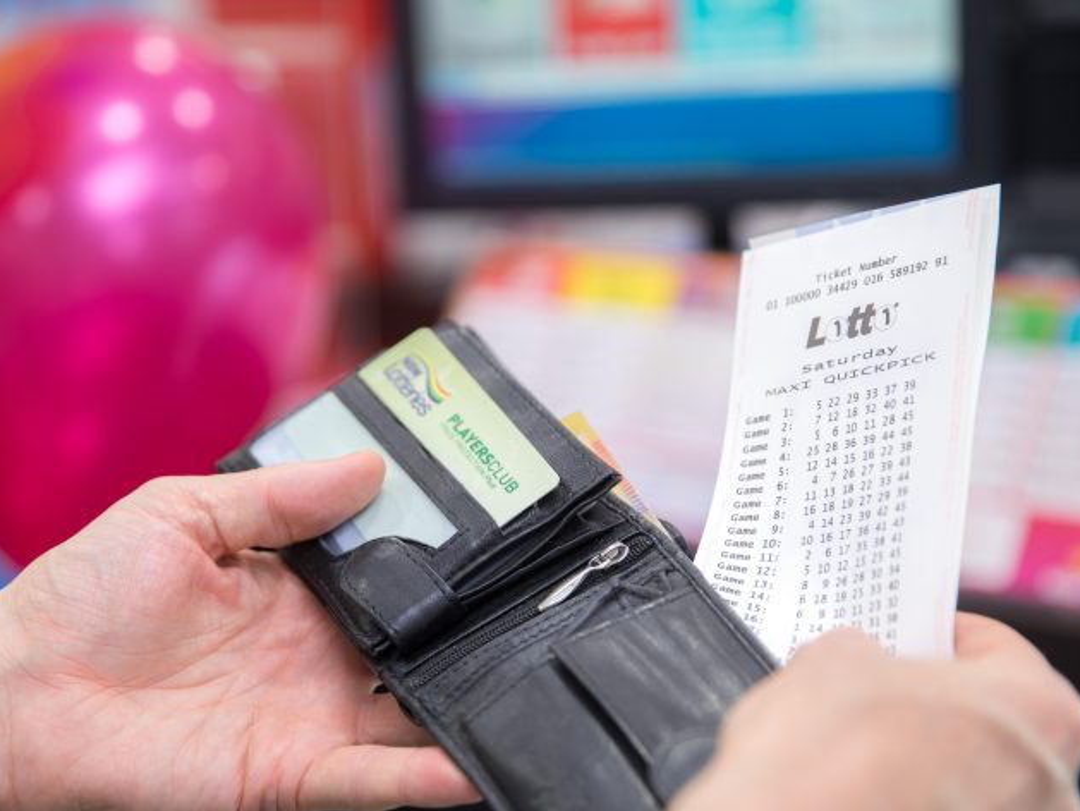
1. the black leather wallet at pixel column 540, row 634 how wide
Something like 11.0 cm.
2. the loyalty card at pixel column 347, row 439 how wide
Something like 4.4 cm.
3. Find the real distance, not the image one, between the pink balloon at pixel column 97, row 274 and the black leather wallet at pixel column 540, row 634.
It comes to 43.7 cm.
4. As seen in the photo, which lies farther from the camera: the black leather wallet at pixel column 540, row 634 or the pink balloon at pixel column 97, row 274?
The pink balloon is deeper.
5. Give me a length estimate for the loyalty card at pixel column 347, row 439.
About 7.7 cm.
